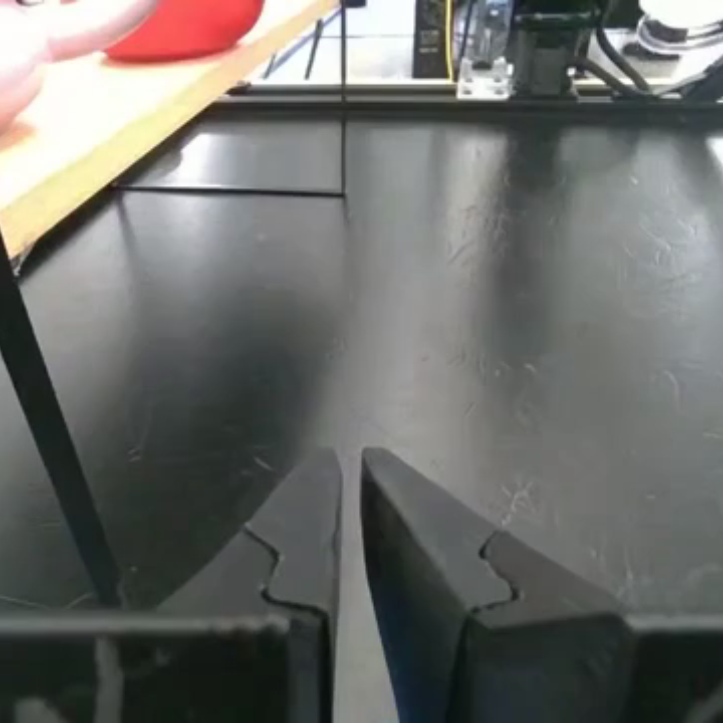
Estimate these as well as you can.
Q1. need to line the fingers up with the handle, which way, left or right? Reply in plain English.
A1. I'm going with left.

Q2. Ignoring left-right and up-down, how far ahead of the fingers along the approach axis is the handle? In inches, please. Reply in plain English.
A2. About 4.5 inches.

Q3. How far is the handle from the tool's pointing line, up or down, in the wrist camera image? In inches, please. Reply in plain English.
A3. 3.3 inches up relative to the gripper axis.

